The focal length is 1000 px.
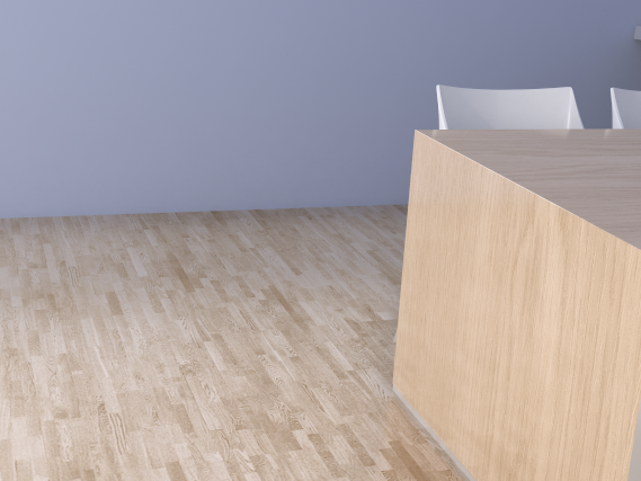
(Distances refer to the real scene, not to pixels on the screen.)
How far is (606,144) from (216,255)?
1.66 meters

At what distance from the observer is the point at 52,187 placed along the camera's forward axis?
3962 mm

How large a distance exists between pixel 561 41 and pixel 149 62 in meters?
1.86

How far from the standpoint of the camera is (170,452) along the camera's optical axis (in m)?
2.35

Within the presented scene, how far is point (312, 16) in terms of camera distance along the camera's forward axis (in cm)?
407

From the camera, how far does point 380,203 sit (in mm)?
4442

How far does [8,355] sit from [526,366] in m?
1.48

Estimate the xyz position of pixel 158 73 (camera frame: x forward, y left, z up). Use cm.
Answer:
(395, 64, 66)

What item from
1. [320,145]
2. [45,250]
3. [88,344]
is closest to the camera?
[88,344]

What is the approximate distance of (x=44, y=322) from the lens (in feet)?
9.89

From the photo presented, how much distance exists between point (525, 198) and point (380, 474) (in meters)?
0.74

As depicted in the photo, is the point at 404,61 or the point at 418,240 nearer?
the point at 418,240

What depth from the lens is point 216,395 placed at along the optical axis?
263 centimetres

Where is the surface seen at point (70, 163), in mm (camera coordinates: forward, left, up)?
(3957, 972, 300)

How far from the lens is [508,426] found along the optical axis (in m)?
2.11

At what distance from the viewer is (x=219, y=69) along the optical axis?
13.2ft

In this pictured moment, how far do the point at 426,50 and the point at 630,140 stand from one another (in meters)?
1.86

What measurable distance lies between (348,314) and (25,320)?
38.4 inches

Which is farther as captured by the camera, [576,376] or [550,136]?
[550,136]

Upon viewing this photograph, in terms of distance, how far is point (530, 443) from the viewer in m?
2.02

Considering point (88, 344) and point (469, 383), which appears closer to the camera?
point (469, 383)

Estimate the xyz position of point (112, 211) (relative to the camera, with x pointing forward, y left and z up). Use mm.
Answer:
(4070, 833, 119)

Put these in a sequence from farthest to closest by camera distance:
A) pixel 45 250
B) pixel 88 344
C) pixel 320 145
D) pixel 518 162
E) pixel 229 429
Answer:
pixel 320 145 → pixel 45 250 → pixel 88 344 → pixel 229 429 → pixel 518 162
